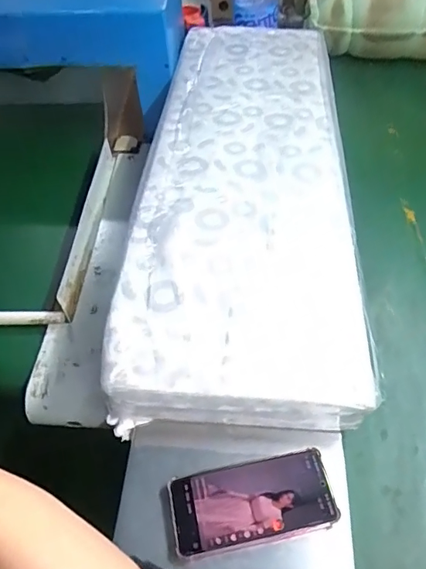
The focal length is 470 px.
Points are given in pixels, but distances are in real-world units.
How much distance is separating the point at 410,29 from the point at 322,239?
0.783 metres

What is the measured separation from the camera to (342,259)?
0.602 m

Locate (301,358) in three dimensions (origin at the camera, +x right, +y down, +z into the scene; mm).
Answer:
(98, 81, 517)

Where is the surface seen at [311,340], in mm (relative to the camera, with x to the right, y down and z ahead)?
(113, 64, 532)

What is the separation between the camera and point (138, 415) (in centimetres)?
52.9

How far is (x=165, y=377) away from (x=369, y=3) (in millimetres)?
1073

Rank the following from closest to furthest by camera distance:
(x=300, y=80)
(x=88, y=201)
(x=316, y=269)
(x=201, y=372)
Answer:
(x=201, y=372), (x=316, y=269), (x=88, y=201), (x=300, y=80)

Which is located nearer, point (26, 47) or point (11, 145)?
point (26, 47)

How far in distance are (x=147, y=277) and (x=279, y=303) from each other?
16.7cm

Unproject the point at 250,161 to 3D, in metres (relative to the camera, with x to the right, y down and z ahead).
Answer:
(0.060, -0.193, 0.757)

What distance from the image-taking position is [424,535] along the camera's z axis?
1.560 ft

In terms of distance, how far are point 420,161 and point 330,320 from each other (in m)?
1.161

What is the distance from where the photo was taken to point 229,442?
0.559 metres

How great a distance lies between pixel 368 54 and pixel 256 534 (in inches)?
46.60

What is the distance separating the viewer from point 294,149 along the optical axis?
77.1 centimetres

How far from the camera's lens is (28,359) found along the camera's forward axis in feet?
2.362

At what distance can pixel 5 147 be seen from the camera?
1.071m

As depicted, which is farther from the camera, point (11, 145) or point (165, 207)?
point (11, 145)

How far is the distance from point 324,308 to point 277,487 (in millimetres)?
211

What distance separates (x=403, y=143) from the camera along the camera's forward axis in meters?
1.463

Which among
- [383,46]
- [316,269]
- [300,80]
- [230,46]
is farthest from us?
[383,46]

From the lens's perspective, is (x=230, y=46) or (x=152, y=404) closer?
(x=152, y=404)

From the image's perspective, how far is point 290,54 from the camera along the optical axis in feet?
3.321
